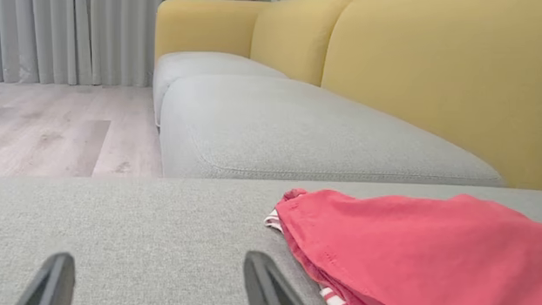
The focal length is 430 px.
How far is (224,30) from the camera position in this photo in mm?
2847

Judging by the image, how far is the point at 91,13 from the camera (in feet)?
11.16

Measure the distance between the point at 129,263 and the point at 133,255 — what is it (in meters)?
0.01

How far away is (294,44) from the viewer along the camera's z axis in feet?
6.77

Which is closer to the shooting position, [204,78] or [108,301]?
[108,301]

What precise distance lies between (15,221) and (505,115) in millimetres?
886

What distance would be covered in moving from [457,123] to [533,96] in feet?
0.59

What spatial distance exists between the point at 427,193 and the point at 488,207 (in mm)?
187

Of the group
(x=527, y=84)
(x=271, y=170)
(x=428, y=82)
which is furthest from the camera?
(x=428, y=82)

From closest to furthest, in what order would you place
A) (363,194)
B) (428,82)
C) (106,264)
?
(106,264)
(363,194)
(428,82)

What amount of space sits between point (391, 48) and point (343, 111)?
1.221 feet

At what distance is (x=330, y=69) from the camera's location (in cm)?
173.1

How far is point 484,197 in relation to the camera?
54.8 cm

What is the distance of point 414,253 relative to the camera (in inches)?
11.59

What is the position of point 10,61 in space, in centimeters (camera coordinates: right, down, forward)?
(-212.6, -80.0, 329.4)

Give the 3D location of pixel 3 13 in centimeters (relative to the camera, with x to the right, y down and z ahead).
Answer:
(-209.1, -114.8, 320.2)

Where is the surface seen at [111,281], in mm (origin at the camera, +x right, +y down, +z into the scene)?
(-105, 85, 265)

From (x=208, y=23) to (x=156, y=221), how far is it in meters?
2.63

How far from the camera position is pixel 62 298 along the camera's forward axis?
0.256 ft

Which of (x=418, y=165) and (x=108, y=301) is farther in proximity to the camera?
(x=418, y=165)

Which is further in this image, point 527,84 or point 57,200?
point 527,84

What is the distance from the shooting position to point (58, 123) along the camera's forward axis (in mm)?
2164

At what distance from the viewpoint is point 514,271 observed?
30.1 centimetres
